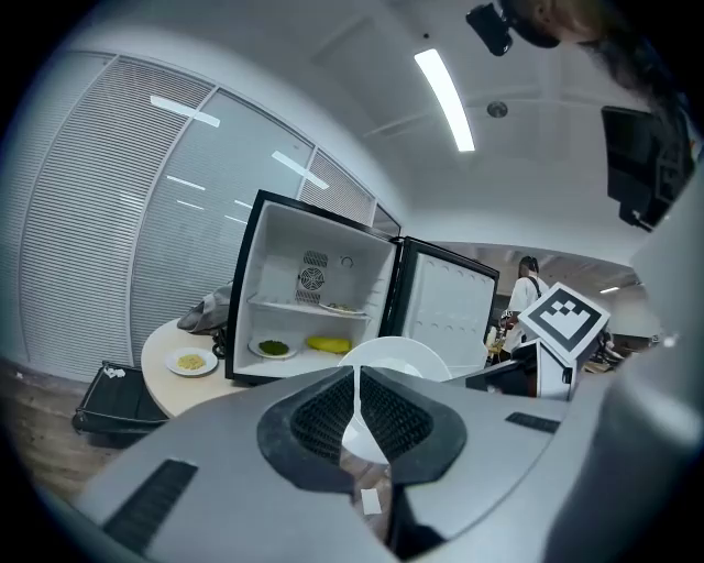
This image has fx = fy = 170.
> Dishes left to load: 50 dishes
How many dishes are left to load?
There are 50 dishes left to load.
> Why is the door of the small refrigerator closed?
It is not closed; it is open.
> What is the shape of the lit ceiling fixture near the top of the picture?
A long, narrow strip
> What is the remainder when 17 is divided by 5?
The remainder is 2.
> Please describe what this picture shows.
A wide-angle view from a gripper shows an open compact refrigerator containing food, standing on a table in an office-like room with blinds along one wall.
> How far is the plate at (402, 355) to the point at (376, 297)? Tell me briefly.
Around 0.312 meters, point to point.
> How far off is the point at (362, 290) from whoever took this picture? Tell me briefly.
Close to 0.584 meters.
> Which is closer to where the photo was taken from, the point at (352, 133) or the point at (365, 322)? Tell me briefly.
The point at (365, 322) is the nearer one.
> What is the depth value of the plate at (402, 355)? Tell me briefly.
0.195 meters, roughly.
